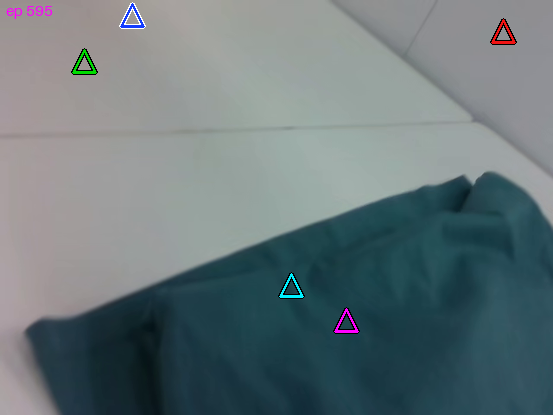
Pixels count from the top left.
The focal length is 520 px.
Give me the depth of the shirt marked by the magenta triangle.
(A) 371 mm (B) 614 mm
A
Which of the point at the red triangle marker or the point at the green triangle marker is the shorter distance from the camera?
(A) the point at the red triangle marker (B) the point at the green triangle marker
B
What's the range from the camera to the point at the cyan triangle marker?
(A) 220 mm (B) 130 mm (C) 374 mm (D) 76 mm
C
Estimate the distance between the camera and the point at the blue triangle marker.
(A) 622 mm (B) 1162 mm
A
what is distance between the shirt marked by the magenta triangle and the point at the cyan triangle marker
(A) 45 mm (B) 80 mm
A
